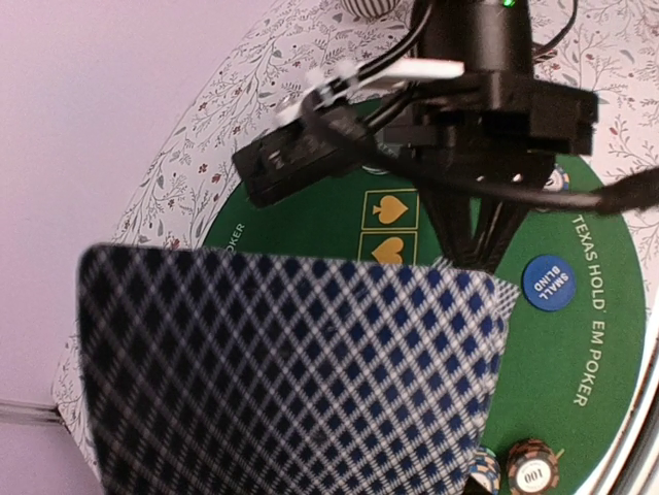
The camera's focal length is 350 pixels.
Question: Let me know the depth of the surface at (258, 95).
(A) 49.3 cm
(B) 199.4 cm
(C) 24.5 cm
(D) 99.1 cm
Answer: (A)

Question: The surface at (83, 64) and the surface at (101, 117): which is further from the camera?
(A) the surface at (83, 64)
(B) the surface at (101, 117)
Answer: (B)

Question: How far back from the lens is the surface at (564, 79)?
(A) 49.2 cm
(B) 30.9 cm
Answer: (B)

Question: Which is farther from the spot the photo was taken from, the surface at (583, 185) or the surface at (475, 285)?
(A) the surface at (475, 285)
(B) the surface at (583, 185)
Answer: (B)

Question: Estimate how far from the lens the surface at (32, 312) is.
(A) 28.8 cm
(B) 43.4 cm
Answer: (B)

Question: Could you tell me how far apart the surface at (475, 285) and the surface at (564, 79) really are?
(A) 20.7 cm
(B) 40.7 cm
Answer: (B)

